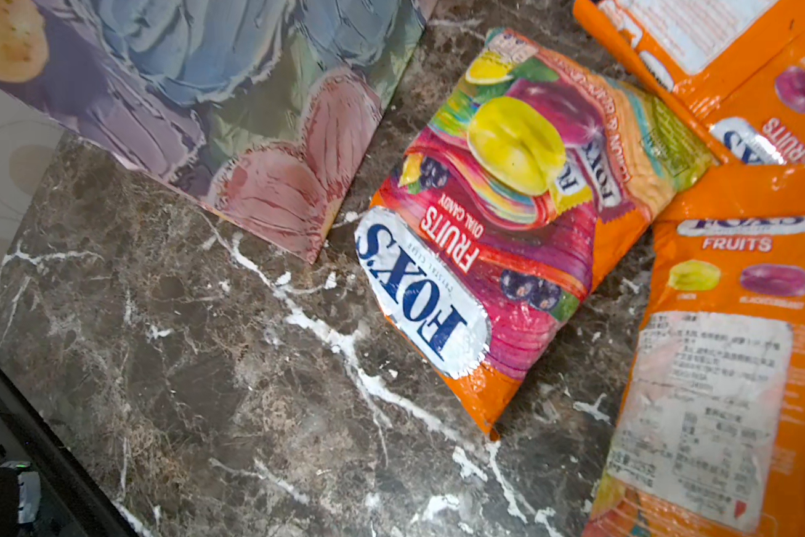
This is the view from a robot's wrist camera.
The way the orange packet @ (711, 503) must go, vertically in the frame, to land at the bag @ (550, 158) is up.
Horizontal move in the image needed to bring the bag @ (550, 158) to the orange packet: right.
